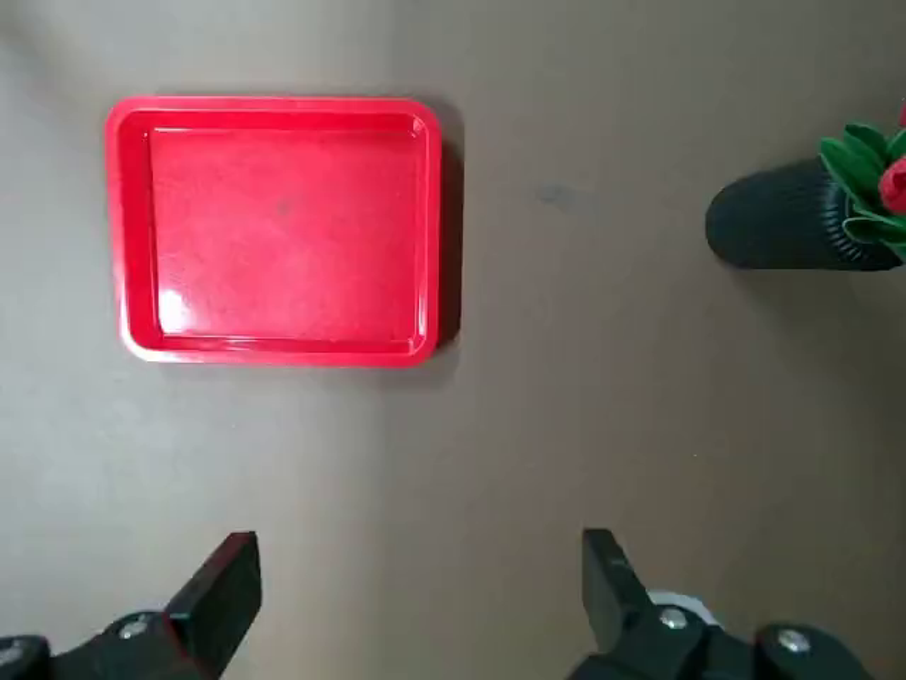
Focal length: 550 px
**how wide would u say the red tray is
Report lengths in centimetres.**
32.8cm

